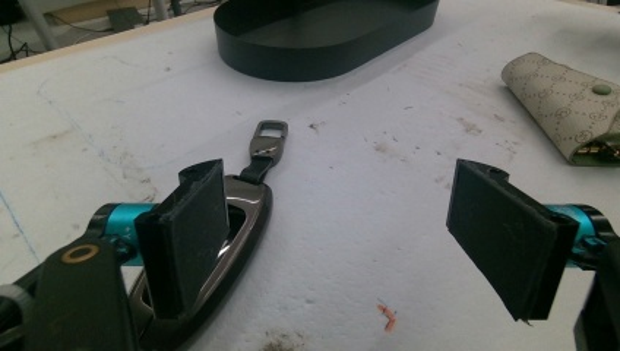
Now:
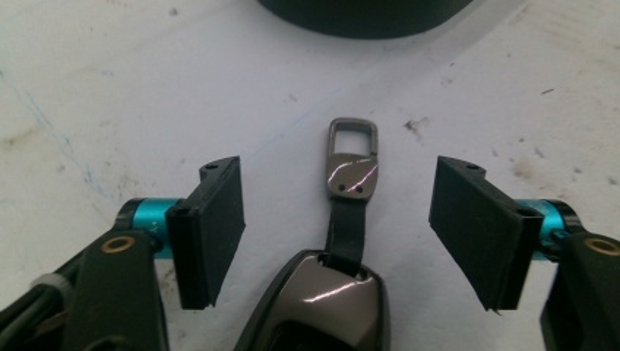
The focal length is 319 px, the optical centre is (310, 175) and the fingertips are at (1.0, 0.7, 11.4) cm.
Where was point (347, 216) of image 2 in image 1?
[257, 164]
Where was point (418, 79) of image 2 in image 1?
[323, 102]
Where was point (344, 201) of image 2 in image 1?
[259, 159]
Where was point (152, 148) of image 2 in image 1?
[144, 139]
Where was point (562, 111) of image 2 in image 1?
[415, 118]
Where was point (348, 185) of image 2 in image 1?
[261, 150]
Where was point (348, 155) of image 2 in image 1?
[266, 137]
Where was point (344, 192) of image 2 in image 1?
[258, 153]
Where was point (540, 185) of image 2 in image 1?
[390, 154]
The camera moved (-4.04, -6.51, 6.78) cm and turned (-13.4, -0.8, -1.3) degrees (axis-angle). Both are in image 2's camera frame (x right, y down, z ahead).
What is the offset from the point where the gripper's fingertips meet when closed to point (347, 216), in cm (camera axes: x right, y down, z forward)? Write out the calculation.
Match in image 1: (257, 164)
Lens distortion: small
Corrected for the turn = (257, 164) rotated by (13.4, 0.8, 1.3) degrees = (261, 86)
Shift in y = 86 - 216 = -130 px
Pixels from centre = 86 - 175 = -89 px
Depth = (focal length * move down - pixels from centre * move ahead) / shift = (319 * (-6.51) - (-89) * 6.78) / (-130) = (-2076.69 - (-603.42)) / (-130) = -1473.27 / (-130) = 11.3 cm
Right of the camera = (x - centre x) * depth / focal length = (347 - 310) * 11.3 / 319 = 1.3 cm
Down from the camera = (y - centre y) * depth / focal length = (216 - 175) * 11.3 / 319 = 1.5 cm
Offset = (right, down, depth) - fingertips = (1.3, 1.5, 11.3) - (1.0, 0.7, 11.4) = (0.3, 0.8, -0.1) cm
Is that point where the fingertips would close? yes
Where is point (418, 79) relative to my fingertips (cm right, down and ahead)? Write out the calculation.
Match in image 1: (323, 102)
Lens distortion: small
Corrected for the turn = (323, 102) rotated by (13.4, 0.8, 1.3) degrees = (332, 18)
Shift in x = 332 - 418 = -86 px
Pixels from centre = 332 - 310 = 22 px
Depth = (focal length * move right - pixels from centre * move ahead) / shift = (319 * (-4.04) - 22 * 6.78) / (-86) = (-1288.76 - 149.16) / (-86) = -1437.92 / (-86) = 16.7 cm
Right of the camera = (x - centre x) * depth / focal length = (418 - 310) * 16.7 / 319 = 5.7 cm
Down from the camera = (y - centre y) * depth / focal length = (79 - 175) * 16.7 / 319 = -5.0 cm
Offset = (right, down, depth) - fingertips = (5.7, -5.0, 16.7) - (1.0, 0.7, 11.4) = (4.7, -5.7, 5.3) cm
Is that point where the fingertips would close? no
